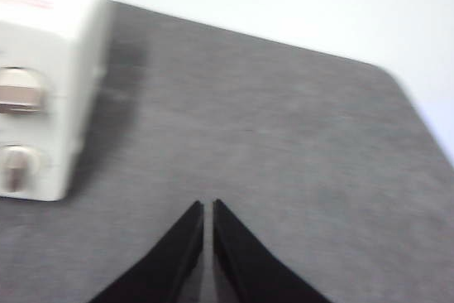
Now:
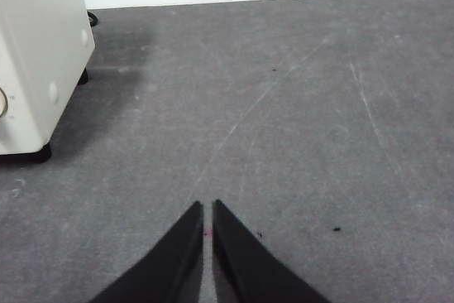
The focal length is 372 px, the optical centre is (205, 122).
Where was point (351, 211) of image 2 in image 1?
hidden
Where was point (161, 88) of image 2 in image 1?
[152, 128]
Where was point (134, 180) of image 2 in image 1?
[127, 233]
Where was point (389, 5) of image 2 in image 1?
[346, 75]
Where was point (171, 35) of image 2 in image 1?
[162, 58]
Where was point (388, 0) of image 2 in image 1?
[346, 69]
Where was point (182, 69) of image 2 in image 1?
[170, 108]
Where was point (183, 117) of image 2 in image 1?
[169, 169]
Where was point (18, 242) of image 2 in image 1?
[32, 282]
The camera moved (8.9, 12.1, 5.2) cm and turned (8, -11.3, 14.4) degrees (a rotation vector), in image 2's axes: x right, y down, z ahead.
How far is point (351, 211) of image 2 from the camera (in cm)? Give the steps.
Same point in image 1: hidden, so can't triangulate
Estimated depth: about 26.9 cm
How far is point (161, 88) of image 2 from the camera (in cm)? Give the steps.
Same point in image 1: (152, 128)
Lens distortion: small
Corrected for the turn = (152, 128) rotated by (-8, 11.3, -14.4) degrees = (235, 184)
Shift in y = 184 - 88 = 96 px
Pixels from centre = 184 - 122 = 62 px
Depth = (focal length * move down - pixels from centre * move ahead) / shift = (372 * 12.1 - 62 * 5.2) / 96 = (4501.2 - 322.4) / 96 = 4178.8 / 96 = 43.5 cm
